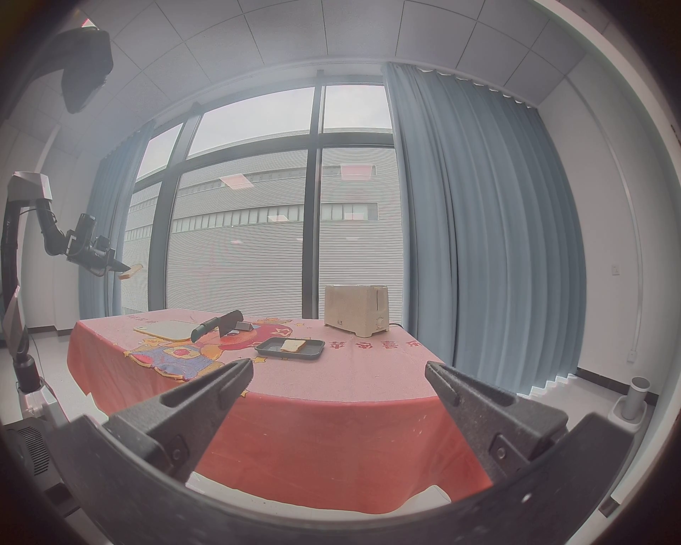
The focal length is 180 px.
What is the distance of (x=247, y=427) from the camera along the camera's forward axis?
22.1 cm

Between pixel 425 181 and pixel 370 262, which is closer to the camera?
pixel 425 181

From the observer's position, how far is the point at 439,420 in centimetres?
21.3

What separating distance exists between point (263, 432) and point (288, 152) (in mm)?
1592

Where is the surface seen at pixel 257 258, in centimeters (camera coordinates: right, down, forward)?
(-56.9, -10.6, 124.2)

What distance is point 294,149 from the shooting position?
1.225 metres

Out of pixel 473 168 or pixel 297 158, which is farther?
pixel 297 158

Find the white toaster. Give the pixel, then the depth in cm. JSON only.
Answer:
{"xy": [356, 309], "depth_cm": 58.0}

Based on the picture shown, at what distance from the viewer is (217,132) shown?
1.336 metres

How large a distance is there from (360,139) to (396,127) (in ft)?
0.927

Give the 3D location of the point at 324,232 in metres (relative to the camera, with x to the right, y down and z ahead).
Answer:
(-0.090, -0.266, 1.188)

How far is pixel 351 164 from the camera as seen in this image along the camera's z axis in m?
1.196

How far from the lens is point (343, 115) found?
122.8 cm

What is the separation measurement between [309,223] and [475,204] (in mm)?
1053

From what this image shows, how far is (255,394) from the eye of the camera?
23.8cm

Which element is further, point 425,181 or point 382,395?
point 425,181

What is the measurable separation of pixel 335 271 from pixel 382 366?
2.799 ft

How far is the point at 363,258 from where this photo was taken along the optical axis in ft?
3.812
